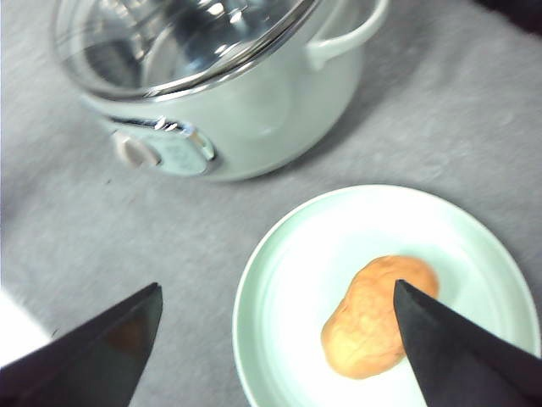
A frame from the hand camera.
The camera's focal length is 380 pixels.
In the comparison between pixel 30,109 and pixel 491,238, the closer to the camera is pixel 491,238.
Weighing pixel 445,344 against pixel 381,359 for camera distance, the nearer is pixel 445,344.
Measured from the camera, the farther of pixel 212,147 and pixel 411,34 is pixel 411,34.
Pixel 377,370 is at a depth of 23.1 centimeters.
